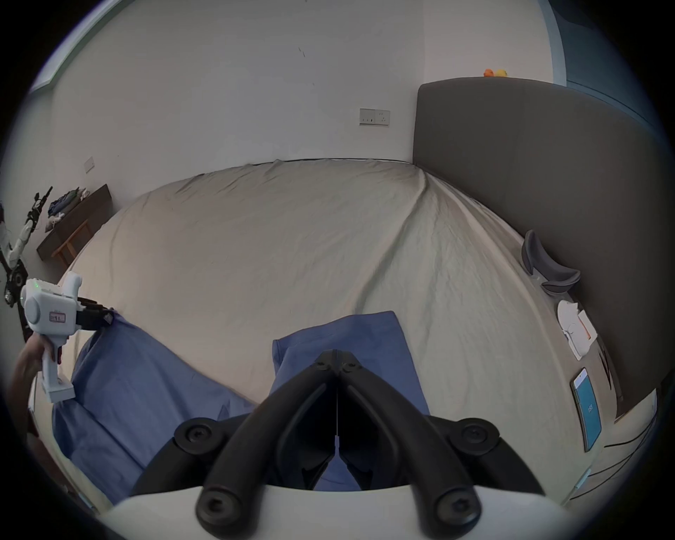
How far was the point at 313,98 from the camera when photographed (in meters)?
0.799

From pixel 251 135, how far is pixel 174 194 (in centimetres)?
52.5

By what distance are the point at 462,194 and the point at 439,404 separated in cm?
76.0

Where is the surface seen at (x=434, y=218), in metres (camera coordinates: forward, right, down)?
(0.483, 0.260, -0.139)

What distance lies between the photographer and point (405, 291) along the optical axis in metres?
0.300

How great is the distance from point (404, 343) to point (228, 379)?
8.89 inches

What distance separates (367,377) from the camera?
0.255 ft

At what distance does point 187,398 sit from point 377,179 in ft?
2.735

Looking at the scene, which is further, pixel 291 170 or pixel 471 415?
pixel 291 170

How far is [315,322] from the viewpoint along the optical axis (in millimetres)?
262

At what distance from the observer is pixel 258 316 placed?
26.9cm

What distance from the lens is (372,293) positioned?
301 millimetres

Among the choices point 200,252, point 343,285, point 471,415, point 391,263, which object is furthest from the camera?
point 200,252

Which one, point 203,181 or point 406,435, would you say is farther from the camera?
point 203,181

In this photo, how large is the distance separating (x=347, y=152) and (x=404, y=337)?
1111 mm

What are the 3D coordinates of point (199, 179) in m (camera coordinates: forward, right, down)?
(0.898, -0.796, -0.528)

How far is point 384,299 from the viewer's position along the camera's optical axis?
0.952ft

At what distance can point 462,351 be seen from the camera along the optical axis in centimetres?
22.0

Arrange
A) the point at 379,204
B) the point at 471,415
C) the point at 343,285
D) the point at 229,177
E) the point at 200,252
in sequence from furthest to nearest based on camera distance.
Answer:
the point at 229,177 > the point at 379,204 > the point at 200,252 > the point at 343,285 > the point at 471,415

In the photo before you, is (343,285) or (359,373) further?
(343,285)

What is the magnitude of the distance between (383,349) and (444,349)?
85 millimetres

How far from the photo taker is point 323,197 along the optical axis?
1.885 ft

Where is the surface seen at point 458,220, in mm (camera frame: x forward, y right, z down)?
(486, 342, -141)
